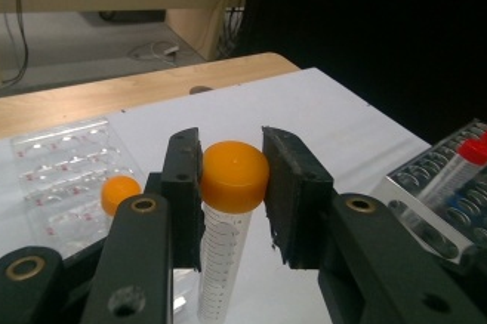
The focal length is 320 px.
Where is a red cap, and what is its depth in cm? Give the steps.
Pixel: (475, 151)
Edge pixels: (467, 160), (484, 144)
Apparent span = √((484 - 467)² + (160 - 144)²) = 23 px
Physical span ≈ 1.8 cm
Depth = focal length × physical span / apparent span = 320 × 1.8 / 23 = 25.0 cm
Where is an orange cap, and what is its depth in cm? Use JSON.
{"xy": [234, 179], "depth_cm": 9.3}
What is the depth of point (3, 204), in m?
0.284
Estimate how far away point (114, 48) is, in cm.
192.2
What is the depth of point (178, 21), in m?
2.185
